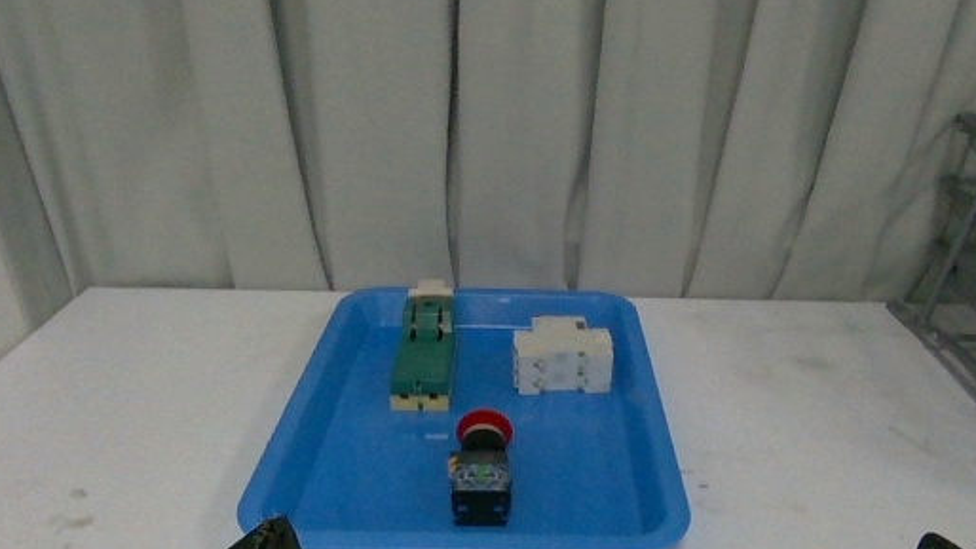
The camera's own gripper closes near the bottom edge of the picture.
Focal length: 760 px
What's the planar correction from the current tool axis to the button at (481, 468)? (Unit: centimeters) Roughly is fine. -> left 3 centimeters, then down 22 centimeters
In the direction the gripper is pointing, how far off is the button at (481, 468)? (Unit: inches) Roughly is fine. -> about 12 inches
